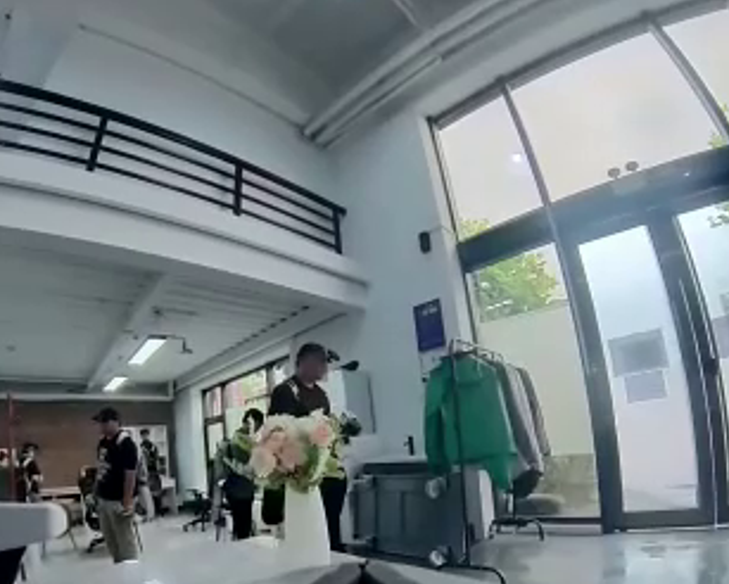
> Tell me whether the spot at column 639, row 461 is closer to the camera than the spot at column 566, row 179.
yes
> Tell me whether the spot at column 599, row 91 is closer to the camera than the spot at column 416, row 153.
yes
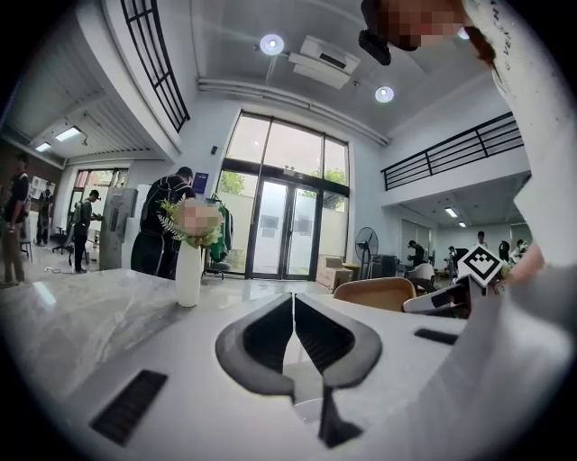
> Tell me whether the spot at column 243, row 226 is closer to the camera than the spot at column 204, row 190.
no
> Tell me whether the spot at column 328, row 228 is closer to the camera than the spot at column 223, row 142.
no
